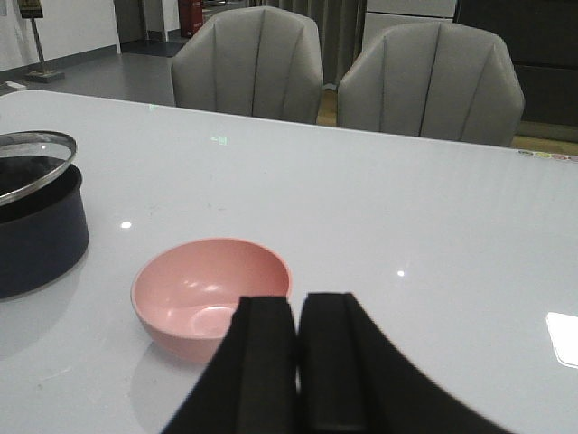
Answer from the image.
Range to the surface at (292,136)?
[a] 140.2cm
[b] 87.4cm
[b]
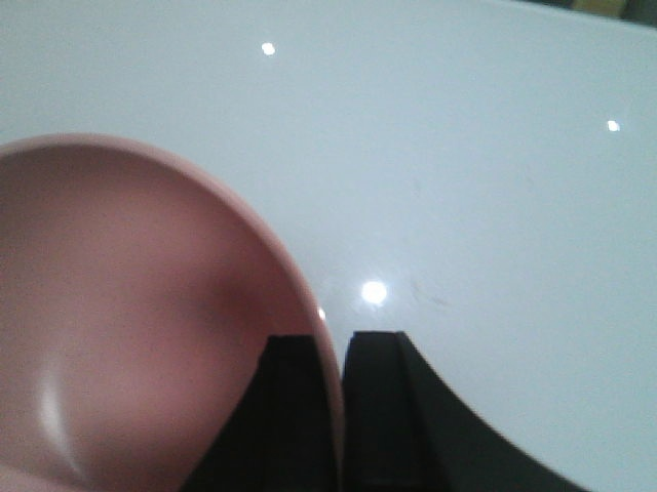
Range to the surface at (505,368)?
[a] 30.9cm
[b] 55.1cm
[a]
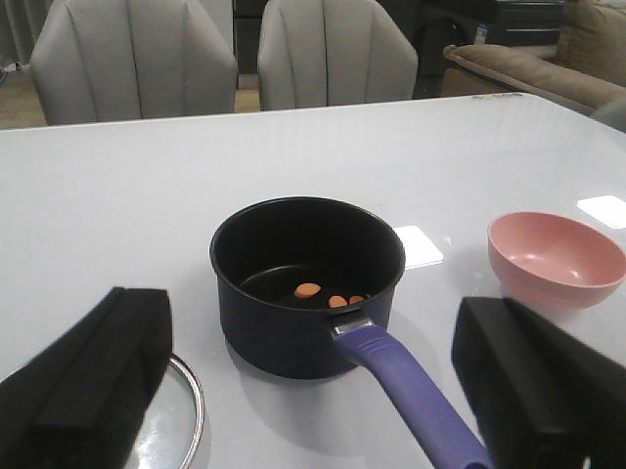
Range to the surface at (407,251)?
[a] 119.6cm
[b] 56.7cm
[c] 252.6cm
[d] 26.8cm
[b]
